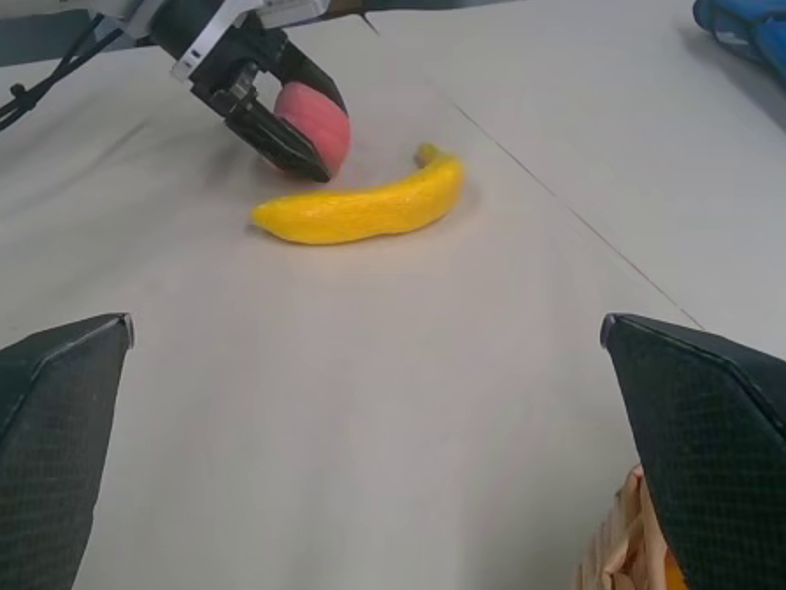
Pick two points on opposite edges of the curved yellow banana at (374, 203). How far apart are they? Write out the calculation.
Real size ≈ 12.5 cm
Endpoints: (281, 237), (464, 171)
Size in pixels = √((464 - 281)² + (237 - 171)²) = 195 px
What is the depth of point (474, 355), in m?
0.35
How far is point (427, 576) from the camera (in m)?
0.26
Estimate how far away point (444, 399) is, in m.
0.33
